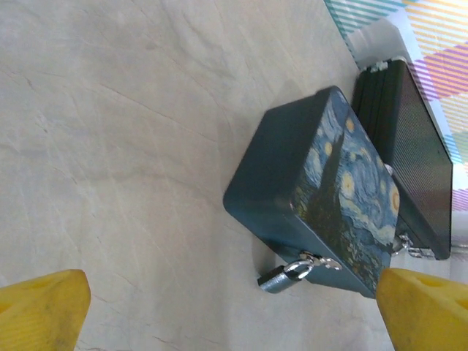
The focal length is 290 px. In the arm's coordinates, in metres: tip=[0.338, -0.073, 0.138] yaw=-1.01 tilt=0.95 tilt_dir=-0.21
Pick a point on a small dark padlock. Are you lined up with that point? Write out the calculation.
Small dark padlock: pixel (281, 276)
Spot straight below the gripper: (97, 257)
Offset right in the picture ≈ 0.148 m
Offset up in the picture ≈ -0.026 m
Picture right, in the arm's axes = (cos(yaw), sin(yaw)) = (cos(-1.01), sin(-1.01)) = (0.532, -0.847)
Picture up, in the arm's axes = (-sin(yaw), cos(yaw)) = (0.847, 0.532)
Move = offset right · picture right + offset up · picture up = 0.148 · (0.532, -0.847) + (-0.026) · (0.847, 0.532) = (0.057, -0.139) m
Target = tip + move = (0.338, -0.073) + (0.057, -0.139) = (0.395, -0.212) m
Length of the move = √(0.057² + (-0.139)²) = 0.150 m
Lined up (within 0.02 m)? 0.150 ≥ 0.02, so no
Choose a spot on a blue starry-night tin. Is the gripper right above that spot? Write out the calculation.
Blue starry-night tin: pixel (322, 190)
Spot straight below the gripper: (97, 257)
Offset right in the picture ≈ 0.131 m
Offset up in the picture ≈ 0.044 m
Picture right, in the arm's axes = (cos(yaw), sin(yaw)) = (cos(-1.01), sin(-1.01)) = (0.532, -0.847)
Picture up, in the arm's axes = (-sin(yaw), cos(yaw)) = (0.847, 0.532)
Move = offset right · picture right + offset up · picture up = 0.131 · (0.532, -0.847) + 0.044 · (0.847, 0.532) = (0.107, -0.088) m
Target = tip + move = (0.338, -0.073) + (0.107, -0.088) = (0.445, -0.161) m
Length of the move = √(0.107² + (-0.088)²) = 0.139 m
Lined up (within 0.02 m)? 0.139 ≥ 0.02, so no
